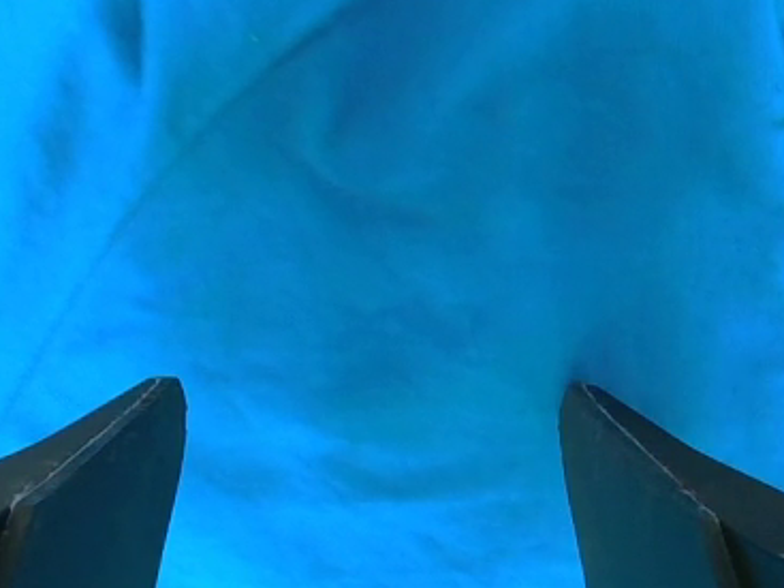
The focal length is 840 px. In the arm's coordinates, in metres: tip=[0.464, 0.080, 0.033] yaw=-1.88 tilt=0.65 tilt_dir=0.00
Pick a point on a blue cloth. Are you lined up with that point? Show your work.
Blue cloth: pixel (481, 97)
Going straight down, the gripper lands at: (383, 377)
Gap right in the image ≈ 0.017 m
Gap up in the image ≈ 0.053 m
Image right, in the arm's axes = (cos(yaw), sin(yaw)) = (cos(-1.88), sin(-1.88)) = (-0.304, -0.953)
Image up, in the arm's axes = (-sin(yaw), cos(yaw)) = (0.953, -0.304)
Move = gap right × image right + gap up × image up = 0.017 × (-0.304, -0.953) + 0.053 × (0.953, -0.304) = (0.045, -0.032) m
Target = tip + move = (0.464, 0.080) + (0.045, -0.032) = (0.509, 0.048) m
Distance to move = √(0.045² + (-0.032)²) = 0.055 m
Lined up (within 0.02 m)? 0.055 ≥ 0.02, so no
